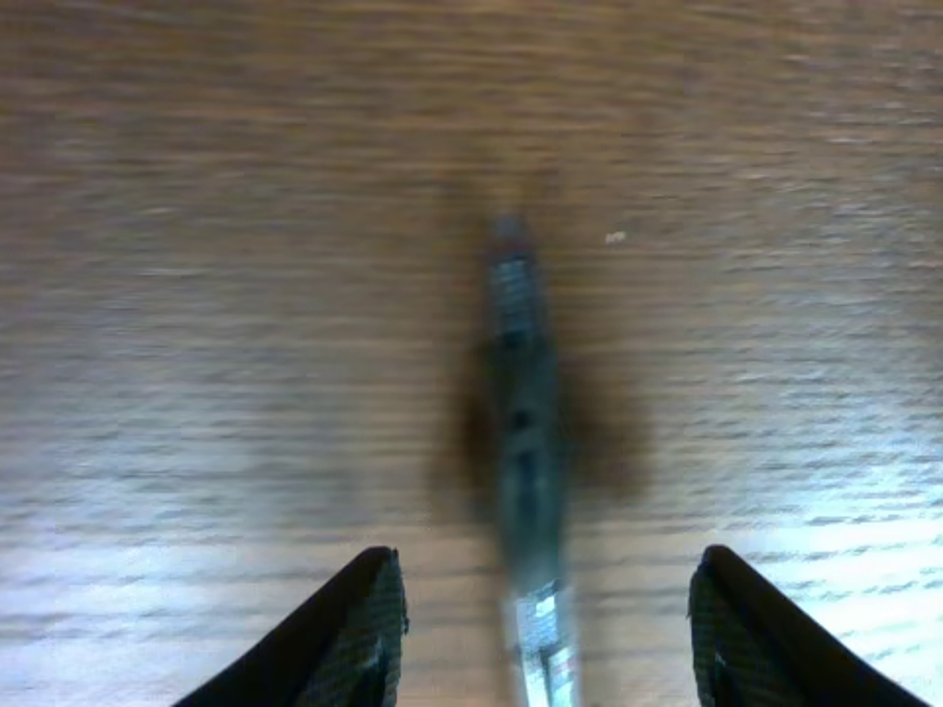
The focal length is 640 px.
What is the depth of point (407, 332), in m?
0.095
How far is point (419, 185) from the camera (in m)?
0.089
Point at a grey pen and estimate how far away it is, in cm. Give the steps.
Location: (533, 450)
Edges: (498, 463), (569, 460)
Apparent span = sqrt((569 - 498)^2 + (463 - 460)^2) = 71 px
Physical span: about 1.1 cm
Distance from the camera = focal length * physical span / apparent span = 640 * 1.1 / 71 = 9.9 cm
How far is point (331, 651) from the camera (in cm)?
6.6
